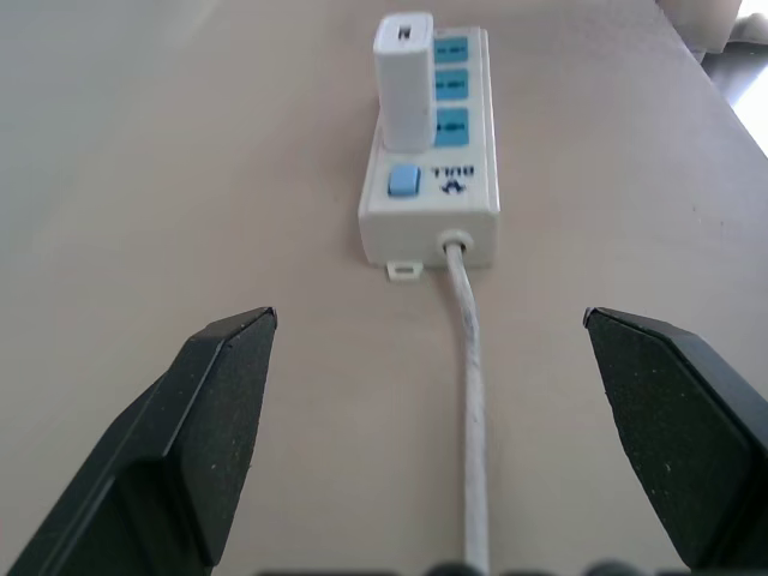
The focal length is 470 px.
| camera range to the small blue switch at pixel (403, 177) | 20cm |
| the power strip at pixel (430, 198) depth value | 20cm |
